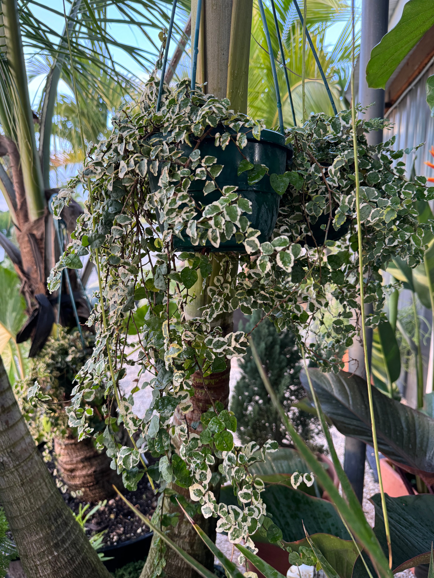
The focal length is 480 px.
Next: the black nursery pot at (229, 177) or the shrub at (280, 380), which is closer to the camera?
Pretty sure it's the black nursery pot.
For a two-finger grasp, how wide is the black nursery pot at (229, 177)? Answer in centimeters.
Something like 20.9 cm.
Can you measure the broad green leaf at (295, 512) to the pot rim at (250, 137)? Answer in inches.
Somewhere around 33.7 in.
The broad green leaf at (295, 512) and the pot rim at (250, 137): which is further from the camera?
The broad green leaf is the more distant one.
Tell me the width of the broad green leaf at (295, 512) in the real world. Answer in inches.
It's about 6.6 in across.
